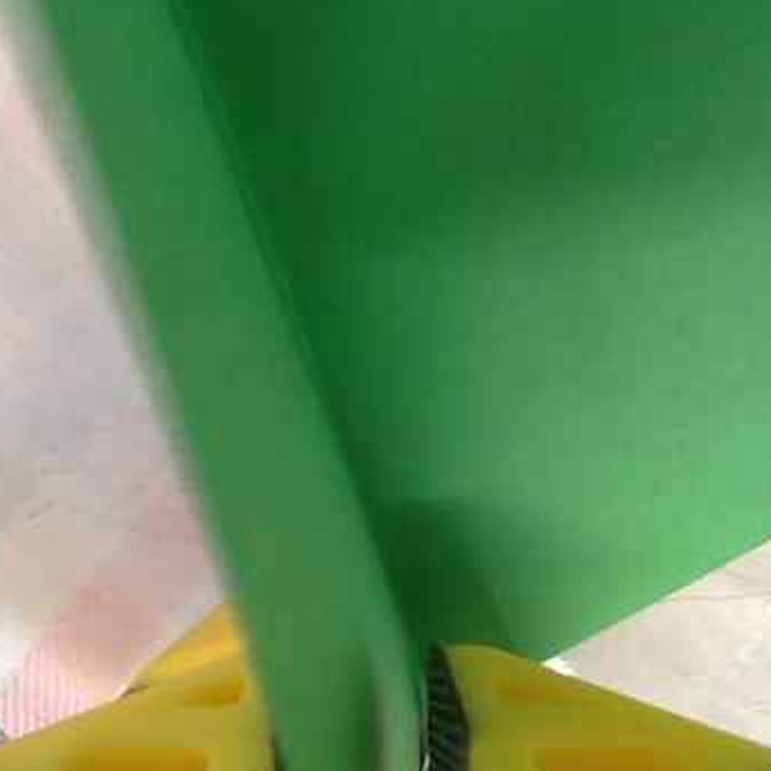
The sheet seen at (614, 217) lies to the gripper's right.
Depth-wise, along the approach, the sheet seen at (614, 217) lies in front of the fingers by 30 millimetres.
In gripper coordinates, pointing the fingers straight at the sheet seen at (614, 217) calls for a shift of 28 millimetres to the right and 42 millimetres up.
